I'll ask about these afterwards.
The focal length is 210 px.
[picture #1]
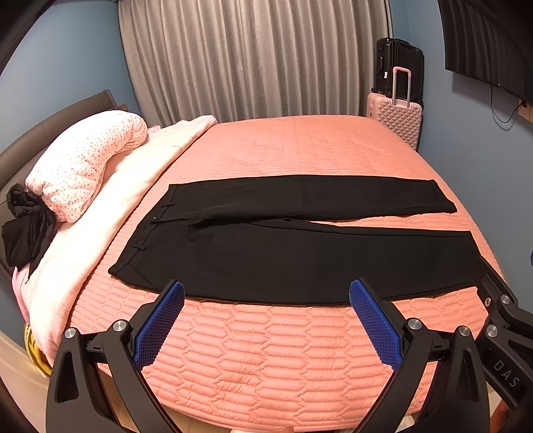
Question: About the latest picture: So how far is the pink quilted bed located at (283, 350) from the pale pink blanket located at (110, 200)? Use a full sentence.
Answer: From the pink quilted bed located at (283, 350) to the pale pink blanket located at (110, 200) it is 29.0 in.

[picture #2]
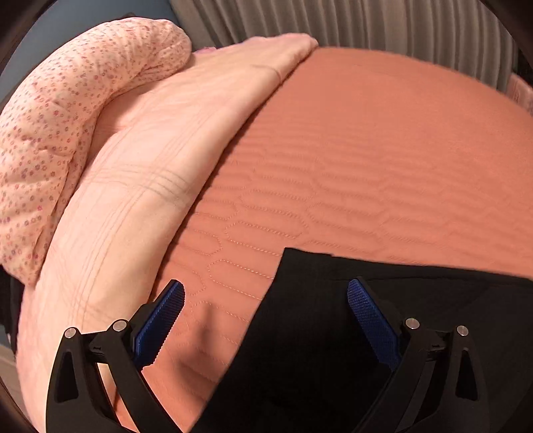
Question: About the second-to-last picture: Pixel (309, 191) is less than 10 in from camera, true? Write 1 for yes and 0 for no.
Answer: 0

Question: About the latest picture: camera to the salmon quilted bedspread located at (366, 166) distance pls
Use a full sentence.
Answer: The camera is separated from the salmon quilted bedspread located at (366, 166) by 7.0 in.

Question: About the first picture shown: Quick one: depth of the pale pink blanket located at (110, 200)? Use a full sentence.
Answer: Looking through the camera, the pale pink blanket located at (110, 200) is about 23.3 in away.

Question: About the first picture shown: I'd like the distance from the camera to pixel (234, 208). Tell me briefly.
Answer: In camera coordinates, pixel (234, 208) has a depth of 19.2 in.

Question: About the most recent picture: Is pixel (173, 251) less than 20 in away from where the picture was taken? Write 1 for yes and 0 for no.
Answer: 1

